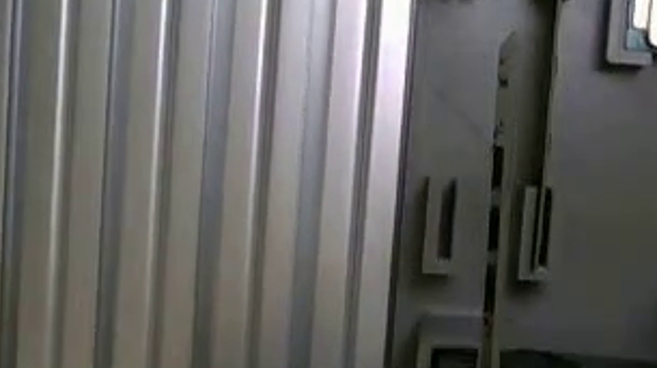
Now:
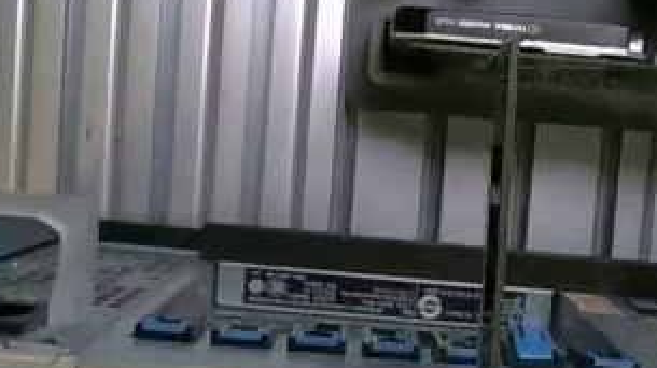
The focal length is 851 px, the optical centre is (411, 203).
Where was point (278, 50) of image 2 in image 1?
[318, 348]
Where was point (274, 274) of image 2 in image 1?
out of view
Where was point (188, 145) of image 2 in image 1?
out of view
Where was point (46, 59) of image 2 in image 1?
[76, 348]
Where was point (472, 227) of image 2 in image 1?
out of view
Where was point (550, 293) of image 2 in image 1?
out of view
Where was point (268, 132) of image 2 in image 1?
out of view
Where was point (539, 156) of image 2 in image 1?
out of view
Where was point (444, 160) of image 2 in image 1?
out of view
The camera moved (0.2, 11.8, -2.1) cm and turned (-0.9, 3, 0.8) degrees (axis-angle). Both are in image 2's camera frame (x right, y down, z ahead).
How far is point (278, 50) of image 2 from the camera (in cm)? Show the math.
In image 1: (318, 348)
Lens distortion: small
Corrected for the turn = (318, 348) rotated by (0.9, -3, -0.8) degrees = (275, 337)
Shift in y = 337 - 50 = 287 px
Pixels from centre = 337 - 203 = 134 px
Depth = (focal length * move down - pixels from centre * move ahead) / shift = (851 * 11.8 - 134 * (-2.1)) / 287 = (10041.8 - (-281.4)) / 287 = 10323.2 / 287 = 36.0 cm
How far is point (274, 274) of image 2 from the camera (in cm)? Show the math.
In image 1: out of view, so can't triangulate
Depth by eye: about 35.9 cm
